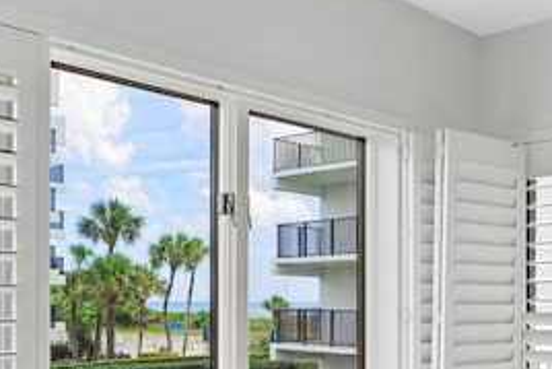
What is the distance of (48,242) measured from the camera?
196 centimetres

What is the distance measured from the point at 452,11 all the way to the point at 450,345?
1.34 meters

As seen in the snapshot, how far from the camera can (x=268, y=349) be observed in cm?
258

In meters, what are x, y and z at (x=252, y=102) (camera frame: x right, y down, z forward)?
(-0.07, -0.26, 2.55)

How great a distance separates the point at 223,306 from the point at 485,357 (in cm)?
115

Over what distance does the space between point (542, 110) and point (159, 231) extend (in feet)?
5.67

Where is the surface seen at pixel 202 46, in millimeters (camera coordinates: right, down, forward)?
(-205, -398, 2389)

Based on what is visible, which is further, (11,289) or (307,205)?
(307,205)

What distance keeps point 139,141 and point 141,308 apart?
1.59 feet

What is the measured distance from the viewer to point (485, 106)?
3381 millimetres

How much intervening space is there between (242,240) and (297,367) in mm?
541

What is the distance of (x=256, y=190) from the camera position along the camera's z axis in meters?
2.59

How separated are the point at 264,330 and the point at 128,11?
3.51 ft

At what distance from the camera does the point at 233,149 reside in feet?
8.21

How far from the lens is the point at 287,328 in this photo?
8.75 ft

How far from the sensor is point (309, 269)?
2.78 m

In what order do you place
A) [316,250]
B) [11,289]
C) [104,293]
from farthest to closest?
1. [316,250]
2. [104,293]
3. [11,289]

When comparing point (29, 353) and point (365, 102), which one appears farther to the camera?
point (365, 102)

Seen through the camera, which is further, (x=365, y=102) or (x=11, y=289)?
(x=365, y=102)

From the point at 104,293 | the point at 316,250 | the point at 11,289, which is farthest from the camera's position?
the point at 316,250

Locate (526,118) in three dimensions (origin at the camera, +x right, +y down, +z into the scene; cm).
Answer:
(106, -28, 321)

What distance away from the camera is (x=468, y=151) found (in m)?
2.95

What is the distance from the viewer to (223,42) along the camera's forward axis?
8.03ft
